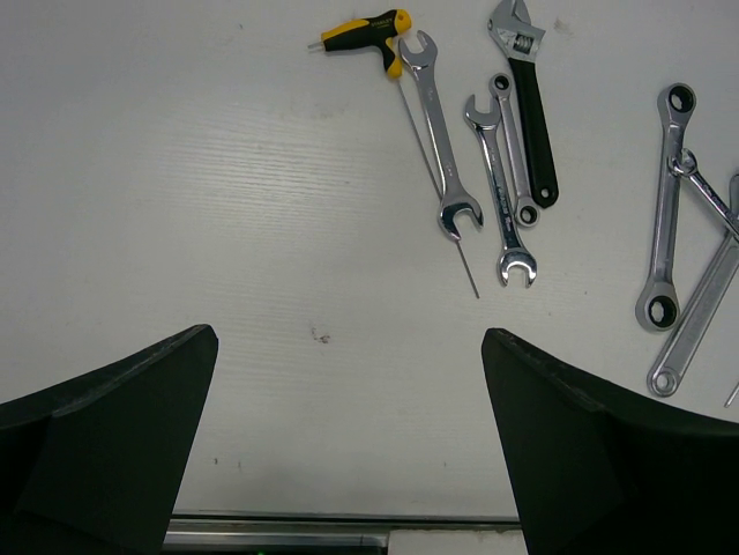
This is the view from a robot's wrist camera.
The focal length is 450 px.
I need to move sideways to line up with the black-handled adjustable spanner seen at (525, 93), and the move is 14.5 cm right.
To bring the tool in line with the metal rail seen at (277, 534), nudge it left.
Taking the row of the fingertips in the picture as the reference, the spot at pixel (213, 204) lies above it.
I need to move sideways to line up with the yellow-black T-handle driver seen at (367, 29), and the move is 0.6 cm right.
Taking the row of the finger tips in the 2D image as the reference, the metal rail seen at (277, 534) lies below it.
